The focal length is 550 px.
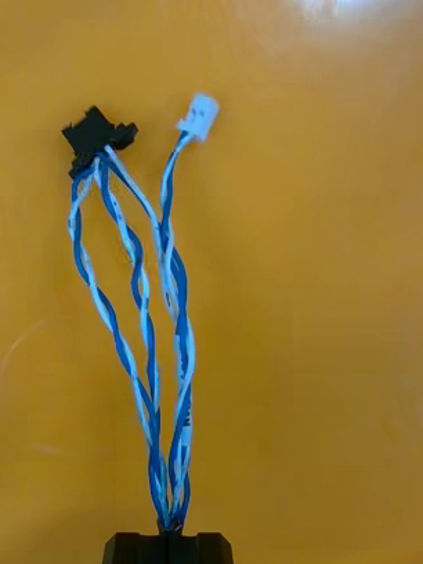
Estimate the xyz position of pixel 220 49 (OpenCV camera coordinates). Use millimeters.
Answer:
(2, -46, 109)

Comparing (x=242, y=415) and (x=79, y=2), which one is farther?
(x=242, y=415)

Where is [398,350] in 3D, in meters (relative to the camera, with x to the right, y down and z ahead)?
(0.043, 0.016, 0.129)

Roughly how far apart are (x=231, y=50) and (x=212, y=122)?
1.5 centimetres

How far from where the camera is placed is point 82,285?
11.3 cm

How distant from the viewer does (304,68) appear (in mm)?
113

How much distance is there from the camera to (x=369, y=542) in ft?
0.453

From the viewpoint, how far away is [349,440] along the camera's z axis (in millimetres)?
131

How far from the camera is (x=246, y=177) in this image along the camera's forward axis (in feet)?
0.377

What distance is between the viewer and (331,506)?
5.28 inches

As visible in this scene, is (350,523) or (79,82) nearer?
(79,82)

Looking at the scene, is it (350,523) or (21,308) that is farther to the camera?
(350,523)

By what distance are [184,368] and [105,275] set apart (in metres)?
0.027

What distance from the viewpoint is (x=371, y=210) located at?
0.121 meters

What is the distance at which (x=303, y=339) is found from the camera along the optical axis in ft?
0.407

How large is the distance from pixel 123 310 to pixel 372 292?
5.5 cm

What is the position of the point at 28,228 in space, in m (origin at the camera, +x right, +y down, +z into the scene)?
(-0.037, -0.011, 0.109)

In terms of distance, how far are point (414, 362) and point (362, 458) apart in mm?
26

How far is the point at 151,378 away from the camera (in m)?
0.119

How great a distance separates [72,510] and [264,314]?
0.207 feet

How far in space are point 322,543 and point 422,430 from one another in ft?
0.122
